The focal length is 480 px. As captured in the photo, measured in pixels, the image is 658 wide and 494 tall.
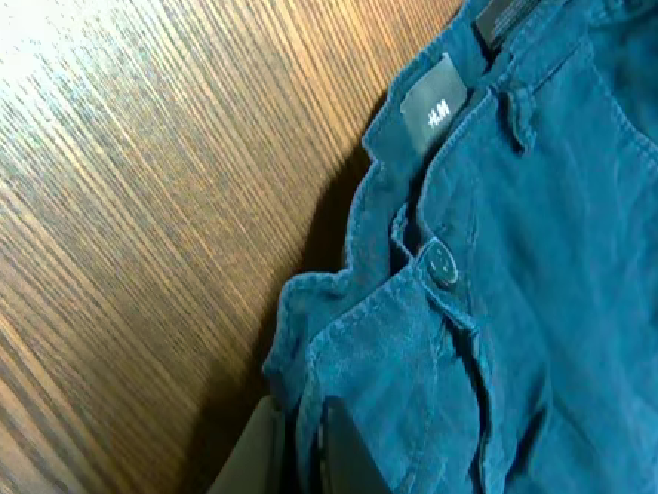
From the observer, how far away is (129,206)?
0.151m

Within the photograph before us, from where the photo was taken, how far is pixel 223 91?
16.4cm

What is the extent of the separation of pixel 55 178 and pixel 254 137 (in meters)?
0.066

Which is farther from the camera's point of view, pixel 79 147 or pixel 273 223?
pixel 273 223

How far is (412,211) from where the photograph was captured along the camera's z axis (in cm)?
19.2

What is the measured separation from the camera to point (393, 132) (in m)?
0.190

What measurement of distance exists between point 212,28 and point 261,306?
9.8cm

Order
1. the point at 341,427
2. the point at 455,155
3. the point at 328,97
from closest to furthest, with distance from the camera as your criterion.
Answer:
the point at 341,427 → the point at 328,97 → the point at 455,155

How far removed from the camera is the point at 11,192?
0.442ft

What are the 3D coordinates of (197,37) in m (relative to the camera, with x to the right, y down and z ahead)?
(-0.044, -0.070, 0.158)

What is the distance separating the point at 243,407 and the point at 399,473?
6.5 centimetres

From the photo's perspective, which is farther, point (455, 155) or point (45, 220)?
point (455, 155)

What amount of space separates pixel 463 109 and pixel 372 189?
63mm

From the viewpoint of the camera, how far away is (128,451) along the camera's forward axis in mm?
157

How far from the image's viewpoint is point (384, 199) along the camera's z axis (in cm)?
18.3

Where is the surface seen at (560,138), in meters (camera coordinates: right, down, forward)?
(0.112, -0.052, 0.238)

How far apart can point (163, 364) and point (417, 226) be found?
0.352 ft

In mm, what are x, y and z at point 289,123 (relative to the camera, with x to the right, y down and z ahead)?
(-15, -45, 177)

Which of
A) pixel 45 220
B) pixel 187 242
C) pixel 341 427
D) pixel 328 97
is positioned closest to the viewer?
pixel 341 427

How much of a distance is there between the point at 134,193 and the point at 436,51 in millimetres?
134

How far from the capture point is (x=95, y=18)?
142mm

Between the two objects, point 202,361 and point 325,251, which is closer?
point 202,361

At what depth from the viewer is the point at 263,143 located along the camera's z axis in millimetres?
173
